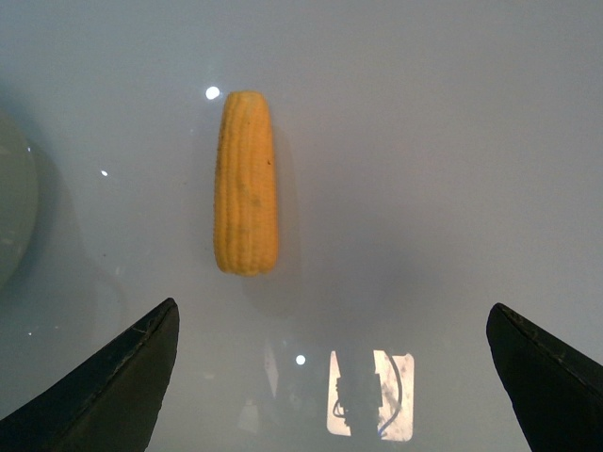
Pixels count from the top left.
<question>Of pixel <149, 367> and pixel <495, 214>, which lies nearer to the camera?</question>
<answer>pixel <149, 367></answer>
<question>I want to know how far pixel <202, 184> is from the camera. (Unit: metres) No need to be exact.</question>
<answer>0.33</answer>
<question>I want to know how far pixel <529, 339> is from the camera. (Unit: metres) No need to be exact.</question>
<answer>0.08</answer>
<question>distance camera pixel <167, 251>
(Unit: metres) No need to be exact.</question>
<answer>0.33</answer>
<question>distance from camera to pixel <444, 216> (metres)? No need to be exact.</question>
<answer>0.31</answer>
